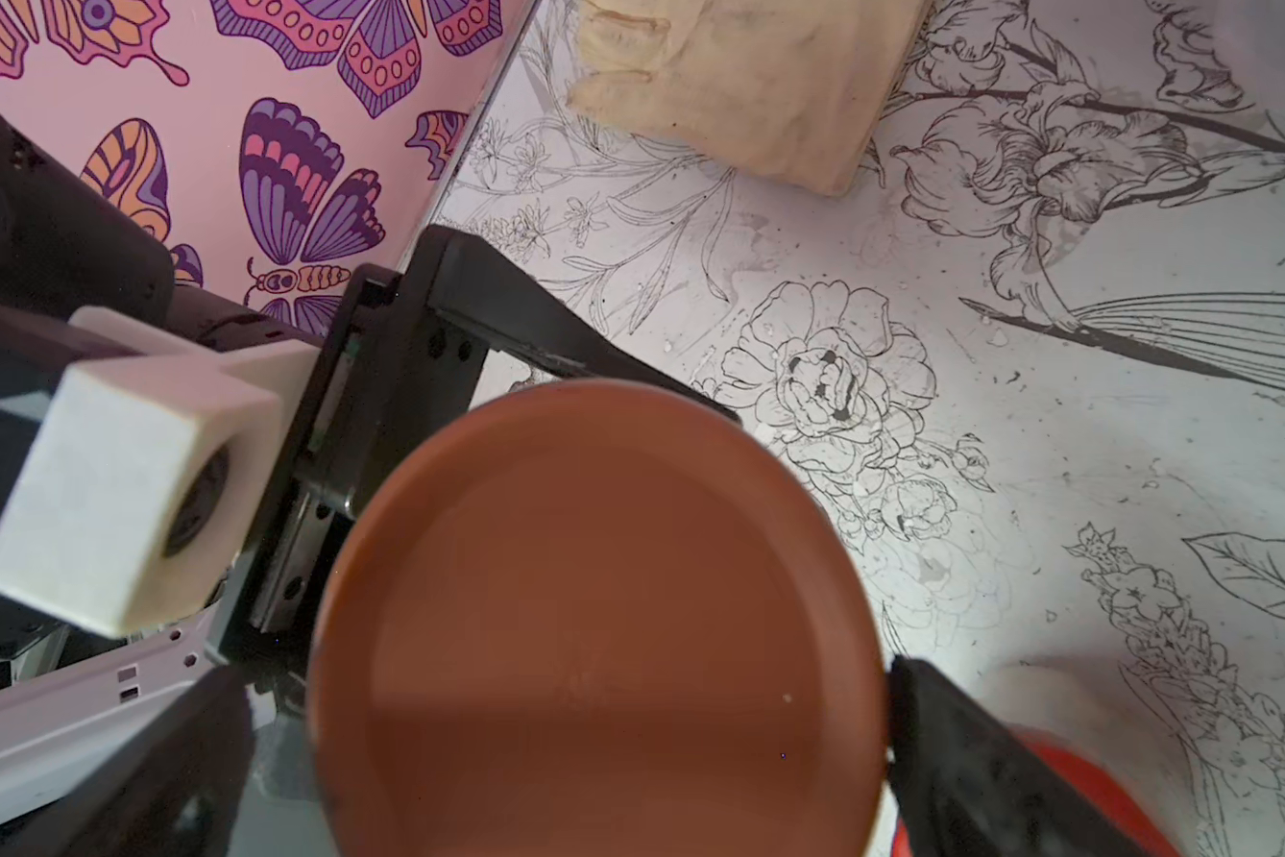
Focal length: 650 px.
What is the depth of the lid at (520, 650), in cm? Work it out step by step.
Actual size ≈ 7.7 cm
Edges: (313, 650), (881, 650)
Apparent size = 881 - 313 = 568 px
Distance from the camera = focal length * actual size / apparent size = 650 * 7.7 / 568 = 8.8 cm
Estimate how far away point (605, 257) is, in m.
0.454
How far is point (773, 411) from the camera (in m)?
0.360
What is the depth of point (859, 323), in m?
0.337
